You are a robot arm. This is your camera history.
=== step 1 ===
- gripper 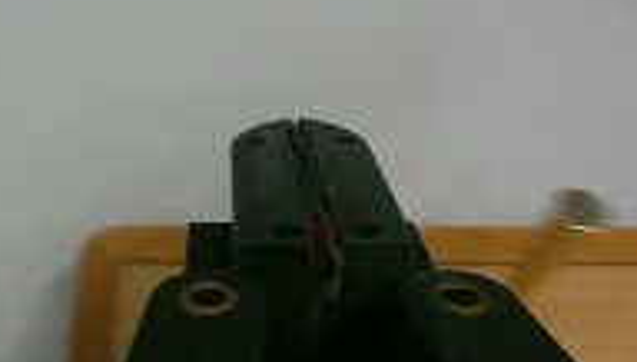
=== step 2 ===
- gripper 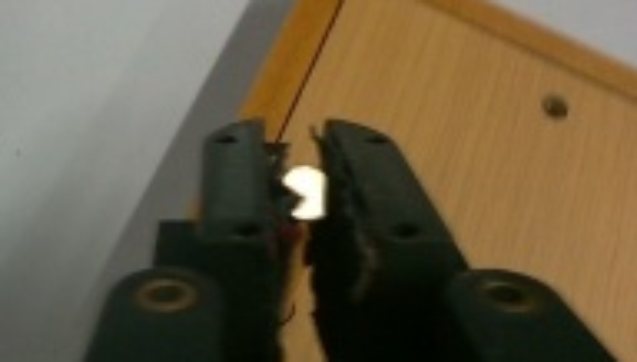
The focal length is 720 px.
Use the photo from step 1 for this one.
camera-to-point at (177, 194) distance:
18.0 cm
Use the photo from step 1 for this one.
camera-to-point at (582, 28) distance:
23.2 cm
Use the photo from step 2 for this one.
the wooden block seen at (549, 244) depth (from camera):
14.7 cm
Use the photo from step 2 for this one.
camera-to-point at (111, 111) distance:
14.4 cm
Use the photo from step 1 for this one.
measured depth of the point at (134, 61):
20.1 cm
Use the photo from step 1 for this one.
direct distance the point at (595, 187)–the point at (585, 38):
5.6 cm
